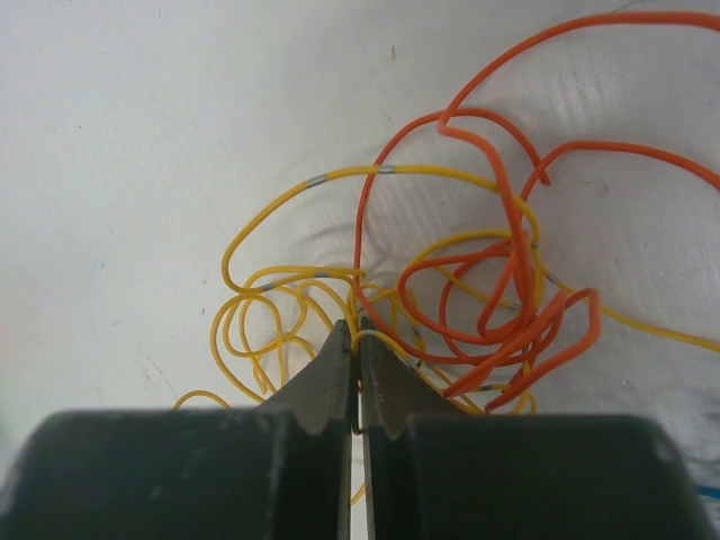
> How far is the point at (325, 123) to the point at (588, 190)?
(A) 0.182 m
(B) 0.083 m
(B)
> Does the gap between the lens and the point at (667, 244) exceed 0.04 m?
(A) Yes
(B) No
(A)
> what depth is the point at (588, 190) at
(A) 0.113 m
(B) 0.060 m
(A)
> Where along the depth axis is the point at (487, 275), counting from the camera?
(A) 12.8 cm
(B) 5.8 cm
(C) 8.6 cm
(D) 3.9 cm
(A)
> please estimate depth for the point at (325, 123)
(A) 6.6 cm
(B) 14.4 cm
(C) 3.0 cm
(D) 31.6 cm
(B)
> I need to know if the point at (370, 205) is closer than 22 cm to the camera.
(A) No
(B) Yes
(B)
